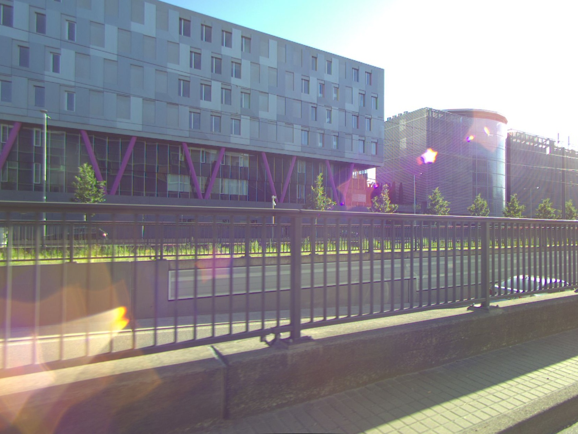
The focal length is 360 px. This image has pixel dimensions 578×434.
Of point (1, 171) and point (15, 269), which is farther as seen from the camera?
point (1, 171)

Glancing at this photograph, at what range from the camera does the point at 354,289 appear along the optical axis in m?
12.7

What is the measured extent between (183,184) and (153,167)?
4.08 m

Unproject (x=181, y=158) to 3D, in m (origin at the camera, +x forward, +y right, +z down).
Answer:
(46.38, -13.71, -7.23)

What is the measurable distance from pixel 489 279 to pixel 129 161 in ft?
149

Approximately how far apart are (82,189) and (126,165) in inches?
507

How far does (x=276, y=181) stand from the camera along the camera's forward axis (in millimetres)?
53383

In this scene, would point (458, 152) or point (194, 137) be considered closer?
point (194, 137)

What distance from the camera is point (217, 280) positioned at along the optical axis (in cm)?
1039

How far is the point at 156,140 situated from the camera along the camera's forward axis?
4484 centimetres

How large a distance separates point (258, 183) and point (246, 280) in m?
41.6

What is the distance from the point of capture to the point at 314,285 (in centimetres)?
1194

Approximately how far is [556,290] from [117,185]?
148 ft

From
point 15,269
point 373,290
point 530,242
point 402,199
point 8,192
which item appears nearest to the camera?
point 530,242

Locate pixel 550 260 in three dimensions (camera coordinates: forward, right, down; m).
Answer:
(4.53, 3.44, 0.55)

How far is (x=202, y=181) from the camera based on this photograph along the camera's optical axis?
47800 millimetres

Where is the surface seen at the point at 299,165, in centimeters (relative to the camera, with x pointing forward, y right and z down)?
(5505, 165, -759)

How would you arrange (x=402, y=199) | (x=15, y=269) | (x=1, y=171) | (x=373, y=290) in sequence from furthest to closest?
(x=402, y=199), (x=1, y=171), (x=373, y=290), (x=15, y=269)

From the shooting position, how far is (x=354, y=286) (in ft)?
41.9

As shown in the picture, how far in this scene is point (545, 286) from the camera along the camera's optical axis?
4.57 metres

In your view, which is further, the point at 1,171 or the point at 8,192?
the point at 1,171

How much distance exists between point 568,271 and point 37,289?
10.5 m

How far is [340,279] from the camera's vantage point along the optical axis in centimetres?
1250
